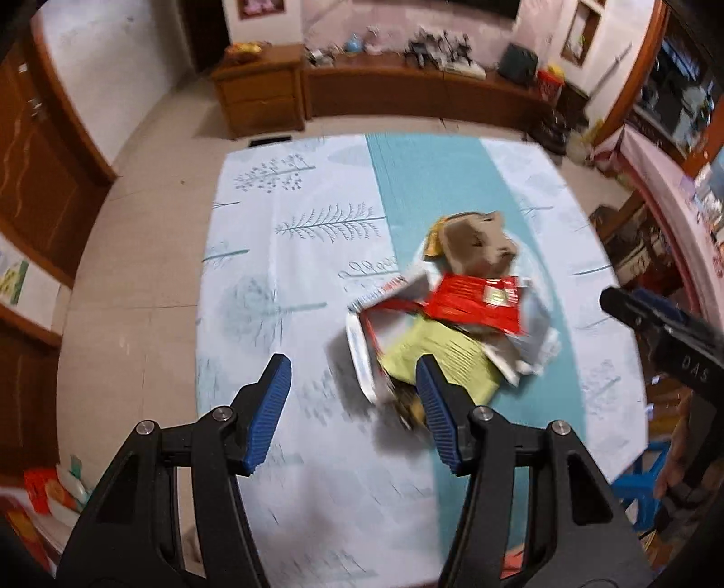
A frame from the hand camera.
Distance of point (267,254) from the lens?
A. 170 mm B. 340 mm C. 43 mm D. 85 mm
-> B
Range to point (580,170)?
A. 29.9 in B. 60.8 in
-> B
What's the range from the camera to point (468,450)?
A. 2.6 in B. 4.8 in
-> A
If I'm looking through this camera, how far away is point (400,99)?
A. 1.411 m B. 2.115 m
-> A
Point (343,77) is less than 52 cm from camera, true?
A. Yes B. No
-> B
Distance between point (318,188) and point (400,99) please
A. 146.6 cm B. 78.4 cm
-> A
